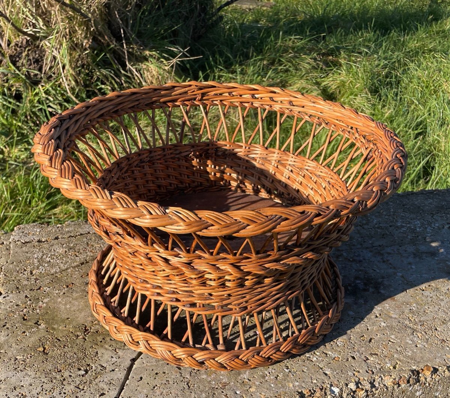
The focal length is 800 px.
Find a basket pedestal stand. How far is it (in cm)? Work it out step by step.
Location: (210, 246)
Edge pixels: (51, 184), (383, 200)
Size in pixels = sqrt((383 - 51)^2 + (200 - 184)^2) = 332 px
Physical size ≈ 39.9 cm
Distance from the camera = focal length * physical size / size in pixels = 800 * 39.9 / 332 = 96.1 cm
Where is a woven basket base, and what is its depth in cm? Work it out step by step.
Location: (213, 330)
Edge pixels: (94, 314), (330, 328)
Size in pixels = sqrt((330 - 94)^2 + (328 - 314)^2) = 236 px
Physical size ≈ 27.7 cm
Distance from the camera = focal length * physical size / size in pixels = 800 * 27.7 / 236 = 93.9 cm
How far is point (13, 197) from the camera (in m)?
1.348
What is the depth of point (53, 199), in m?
1.357
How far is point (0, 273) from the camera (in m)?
1.061
